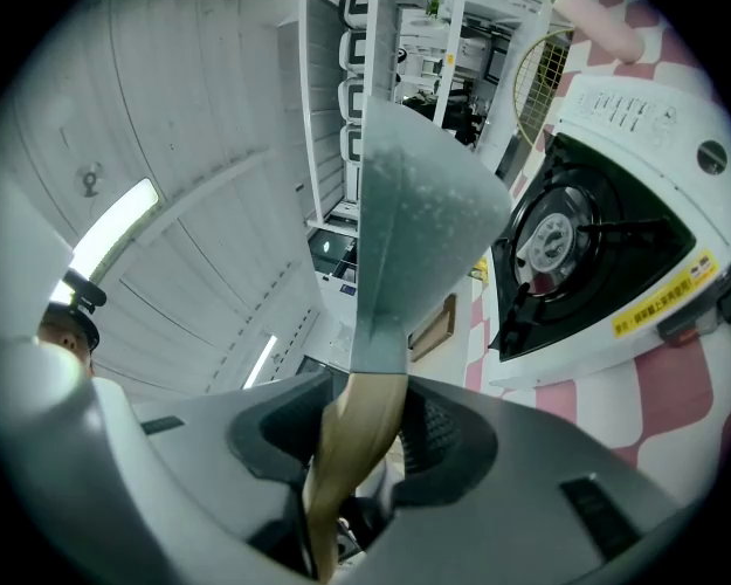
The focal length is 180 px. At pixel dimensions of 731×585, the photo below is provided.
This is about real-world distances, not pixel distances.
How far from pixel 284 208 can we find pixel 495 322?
282.2cm

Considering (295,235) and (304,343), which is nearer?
(295,235)

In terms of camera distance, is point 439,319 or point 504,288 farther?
point 439,319

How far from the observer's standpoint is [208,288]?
160.8cm

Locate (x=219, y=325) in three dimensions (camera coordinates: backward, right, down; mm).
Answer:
(-1872, -1864, 426)

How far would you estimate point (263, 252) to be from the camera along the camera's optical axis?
2.320m

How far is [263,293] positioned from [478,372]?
9.659 feet

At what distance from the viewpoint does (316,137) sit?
1.051 m

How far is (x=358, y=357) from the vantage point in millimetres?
76

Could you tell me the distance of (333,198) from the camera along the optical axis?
1710mm

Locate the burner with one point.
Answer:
(553,239)

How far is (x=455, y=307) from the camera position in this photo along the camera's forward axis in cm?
254.6

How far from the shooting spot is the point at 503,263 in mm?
229

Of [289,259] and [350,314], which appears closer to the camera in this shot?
[289,259]

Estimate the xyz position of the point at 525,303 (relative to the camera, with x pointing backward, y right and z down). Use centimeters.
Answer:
(-15.6, 17.7, 1.2)

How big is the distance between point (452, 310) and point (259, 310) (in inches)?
118.08

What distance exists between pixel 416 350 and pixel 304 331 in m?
2.717

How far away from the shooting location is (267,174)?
181.5 centimetres
